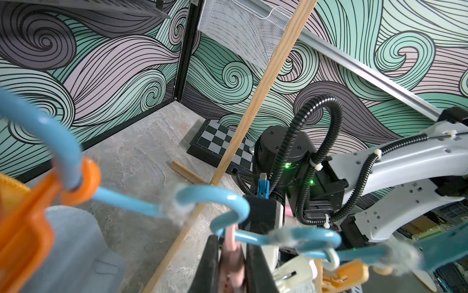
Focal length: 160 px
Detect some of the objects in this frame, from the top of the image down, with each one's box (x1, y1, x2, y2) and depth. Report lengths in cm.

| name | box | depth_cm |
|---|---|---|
| white mesh basket | [198, 0, 292, 70] | 51.8 |
| wooden stick | [210, 0, 318, 185] | 31.3 |
| black and white chessboard | [187, 120, 254, 173] | 57.3 |

